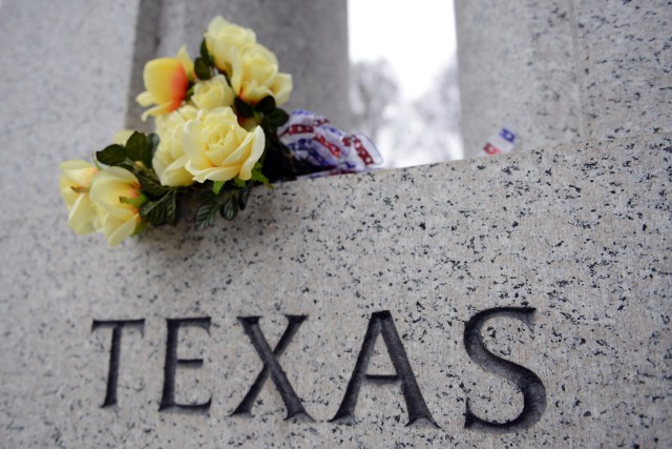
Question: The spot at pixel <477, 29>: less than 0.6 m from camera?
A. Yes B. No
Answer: B

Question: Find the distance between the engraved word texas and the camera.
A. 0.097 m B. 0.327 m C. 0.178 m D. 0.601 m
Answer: D

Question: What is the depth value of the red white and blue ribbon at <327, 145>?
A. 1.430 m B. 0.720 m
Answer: B

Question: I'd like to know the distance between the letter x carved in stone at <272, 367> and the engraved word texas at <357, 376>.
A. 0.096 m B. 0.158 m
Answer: A

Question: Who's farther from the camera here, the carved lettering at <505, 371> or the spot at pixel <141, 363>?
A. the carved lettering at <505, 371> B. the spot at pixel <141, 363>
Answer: B

